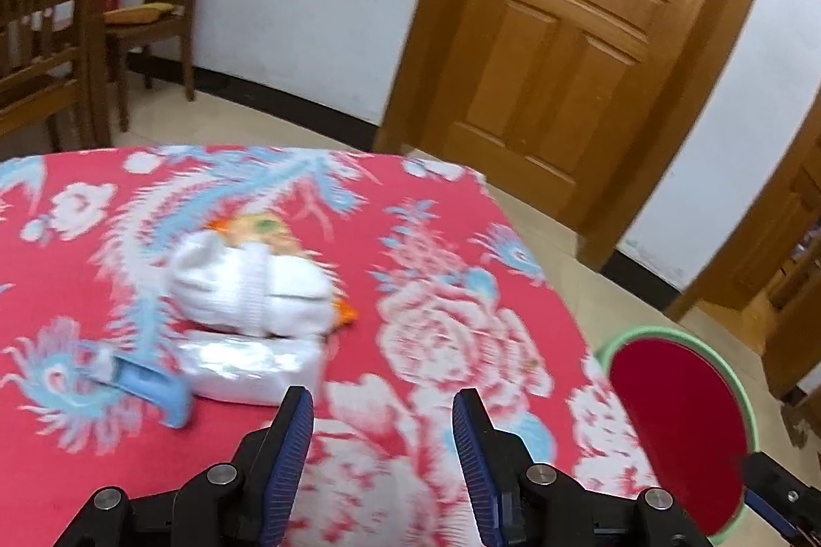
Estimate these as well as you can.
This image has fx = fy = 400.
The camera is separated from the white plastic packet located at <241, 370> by 17 centimeters.
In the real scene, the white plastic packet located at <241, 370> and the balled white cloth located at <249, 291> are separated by 4 centimeters, point to point.
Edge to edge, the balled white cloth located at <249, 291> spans 5 centimeters.
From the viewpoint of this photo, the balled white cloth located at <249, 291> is 18 centimeters away.
